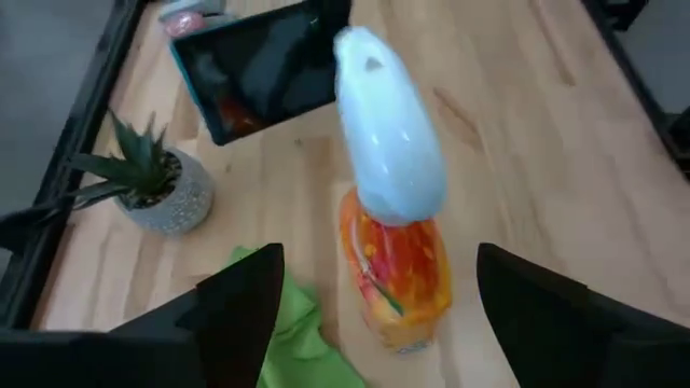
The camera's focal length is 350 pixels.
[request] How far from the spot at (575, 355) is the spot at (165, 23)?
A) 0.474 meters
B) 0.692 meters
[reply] B) 0.692 meters
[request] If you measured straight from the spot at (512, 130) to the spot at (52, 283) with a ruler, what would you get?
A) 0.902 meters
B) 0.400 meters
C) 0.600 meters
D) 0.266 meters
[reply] C) 0.600 meters
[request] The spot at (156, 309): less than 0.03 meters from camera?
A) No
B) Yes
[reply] A) No
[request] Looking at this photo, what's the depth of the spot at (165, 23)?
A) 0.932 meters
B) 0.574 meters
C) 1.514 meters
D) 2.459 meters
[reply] B) 0.574 meters
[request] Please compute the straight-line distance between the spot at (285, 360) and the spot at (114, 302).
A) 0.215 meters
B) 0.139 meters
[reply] A) 0.215 meters
